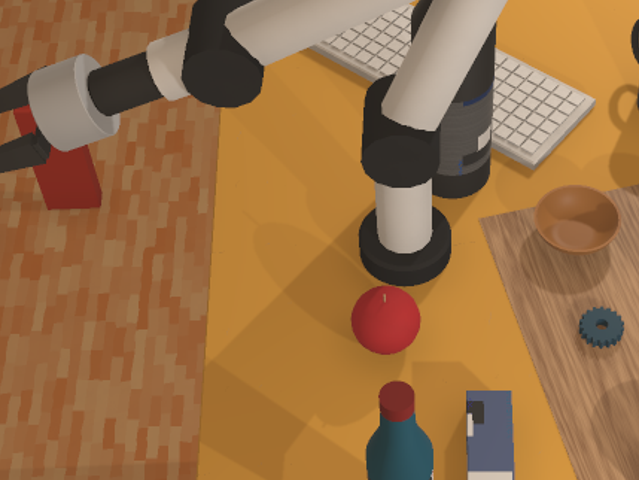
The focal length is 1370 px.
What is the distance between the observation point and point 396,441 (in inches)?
45.67

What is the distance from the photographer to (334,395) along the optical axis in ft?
4.622

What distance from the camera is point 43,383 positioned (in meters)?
2.535

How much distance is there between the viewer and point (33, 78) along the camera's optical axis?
1.369 meters

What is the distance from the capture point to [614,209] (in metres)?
1.501

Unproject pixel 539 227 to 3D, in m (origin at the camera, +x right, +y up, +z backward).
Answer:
(0.243, 0.014, -1.502)

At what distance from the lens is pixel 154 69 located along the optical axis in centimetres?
133.2

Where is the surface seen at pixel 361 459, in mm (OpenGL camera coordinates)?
(41, -219, -1359)

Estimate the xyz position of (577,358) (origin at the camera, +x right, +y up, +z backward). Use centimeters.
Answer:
(26.8, -12.3, -141.4)

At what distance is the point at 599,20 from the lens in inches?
68.15

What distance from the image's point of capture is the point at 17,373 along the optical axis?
2.554m

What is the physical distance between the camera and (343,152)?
5.310 feet
